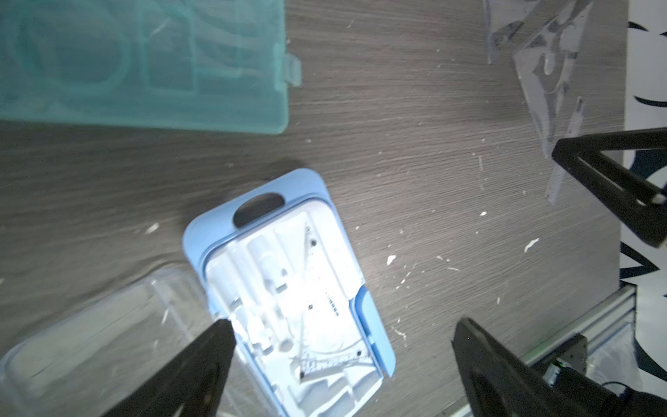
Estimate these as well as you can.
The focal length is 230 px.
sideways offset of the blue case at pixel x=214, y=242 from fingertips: 8.1 centimeters to the left
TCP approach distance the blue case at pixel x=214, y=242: 6.4 centimeters
